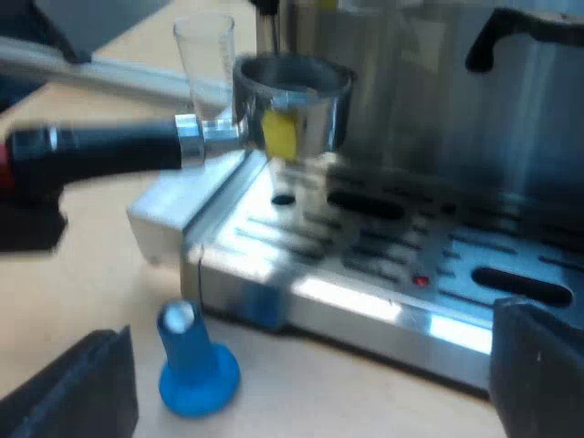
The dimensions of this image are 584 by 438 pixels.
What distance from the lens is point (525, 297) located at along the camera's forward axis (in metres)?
0.336

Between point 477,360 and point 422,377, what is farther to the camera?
point 422,377

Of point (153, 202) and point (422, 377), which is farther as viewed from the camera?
point (153, 202)

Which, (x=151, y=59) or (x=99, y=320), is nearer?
(x=99, y=320)

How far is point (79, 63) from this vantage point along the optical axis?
0.636 m

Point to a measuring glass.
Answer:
[205,55]

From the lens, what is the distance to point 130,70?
62.1 centimetres

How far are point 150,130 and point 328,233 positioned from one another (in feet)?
0.505

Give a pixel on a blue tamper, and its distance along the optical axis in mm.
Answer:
[196,365], 327 mm

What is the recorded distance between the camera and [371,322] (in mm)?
329

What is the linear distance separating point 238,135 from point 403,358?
0.166 m

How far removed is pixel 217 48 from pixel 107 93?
8.67 inches

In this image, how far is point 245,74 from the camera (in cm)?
28.2

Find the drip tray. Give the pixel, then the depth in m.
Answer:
(365, 237), 0.366 m

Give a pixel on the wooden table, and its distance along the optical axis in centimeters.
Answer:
(91, 283), 43.3 centimeters

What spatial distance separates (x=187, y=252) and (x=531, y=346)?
305 mm

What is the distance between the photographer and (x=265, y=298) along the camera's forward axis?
1.172 feet

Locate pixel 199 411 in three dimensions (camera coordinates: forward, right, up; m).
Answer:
(0.336, -0.060, -0.110)

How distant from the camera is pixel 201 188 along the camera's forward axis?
1.388 feet

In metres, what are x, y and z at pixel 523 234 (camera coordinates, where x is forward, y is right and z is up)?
(0.360, 0.143, -0.003)

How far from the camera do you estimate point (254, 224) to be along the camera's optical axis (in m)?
0.382
